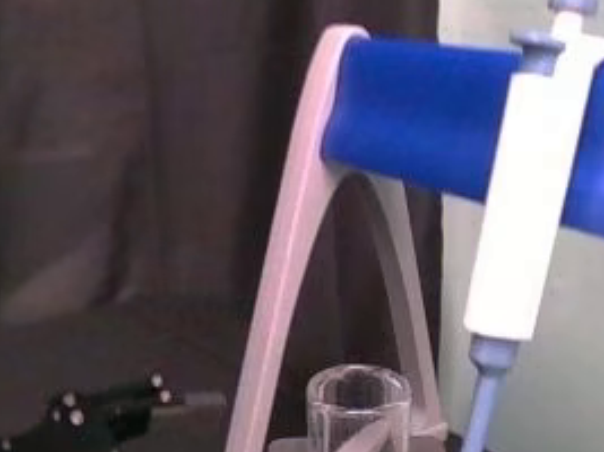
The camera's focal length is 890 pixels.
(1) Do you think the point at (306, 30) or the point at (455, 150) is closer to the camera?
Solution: It's the point at (455, 150).
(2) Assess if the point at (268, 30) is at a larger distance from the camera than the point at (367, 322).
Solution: No
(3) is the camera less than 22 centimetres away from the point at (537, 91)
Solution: No
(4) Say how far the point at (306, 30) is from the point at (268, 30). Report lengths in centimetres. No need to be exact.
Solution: That's roughly 4 centimetres.
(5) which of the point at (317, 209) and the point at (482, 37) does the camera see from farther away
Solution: The point at (482, 37) is the farther one.
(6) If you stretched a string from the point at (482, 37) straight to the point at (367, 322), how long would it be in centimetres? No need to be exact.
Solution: That's roughly 32 centimetres.
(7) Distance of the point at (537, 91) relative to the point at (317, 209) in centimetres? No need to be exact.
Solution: Roughly 19 centimetres.
